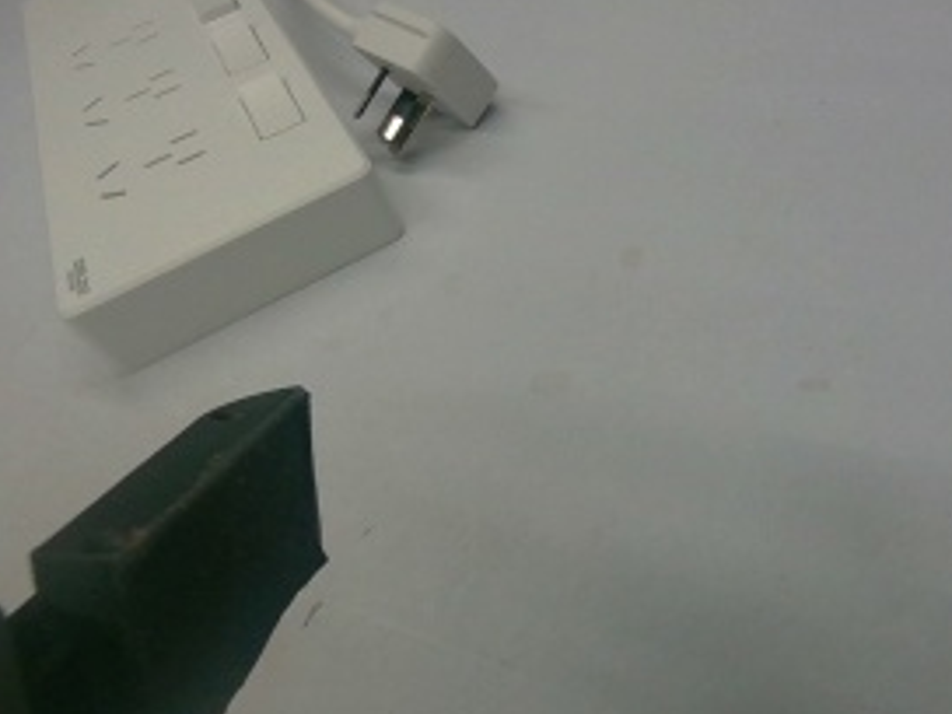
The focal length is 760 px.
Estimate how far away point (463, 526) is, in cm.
15.3
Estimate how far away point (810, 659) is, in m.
0.12
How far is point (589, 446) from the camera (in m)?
0.16
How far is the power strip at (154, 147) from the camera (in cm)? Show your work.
Actual span ≈ 8.2 cm
Edges: (48, 201), (305, 73)
Span in the image = √((305 − 48)² + (201 − 73)²) = 287 px
Distance = focal length × actual span / span in the image = 760 × 8.2 / 287 = 21.7 cm
